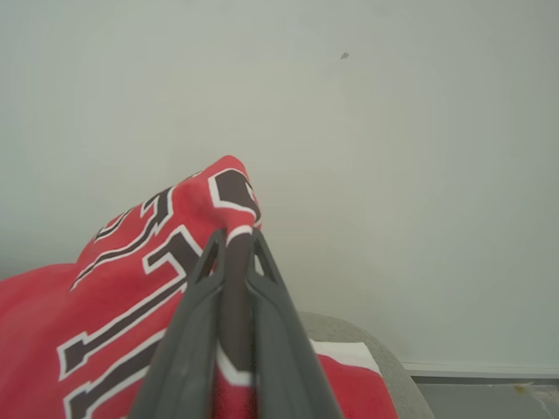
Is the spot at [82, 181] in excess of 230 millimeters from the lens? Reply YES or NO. YES.
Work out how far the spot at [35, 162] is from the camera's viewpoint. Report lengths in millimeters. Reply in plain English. Measured from the camera, the spot at [35, 162] is 278 millimeters away.
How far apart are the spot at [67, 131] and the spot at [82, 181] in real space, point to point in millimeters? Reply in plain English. Straight-line distance, the spot at [67, 131] to the spot at [82, 181]: 53 millimeters.
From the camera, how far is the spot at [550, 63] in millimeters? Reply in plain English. Seen from the camera, the spot at [550, 63] lies at a depth of 308 millimeters.
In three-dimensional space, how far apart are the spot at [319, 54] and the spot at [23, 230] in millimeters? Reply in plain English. The vector from the spot at [319, 54] to the spot at [23, 230] has a length of 364 millimeters.
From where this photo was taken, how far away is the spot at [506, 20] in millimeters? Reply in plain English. The spot at [506, 20] is at a depth of 285 millimeters.
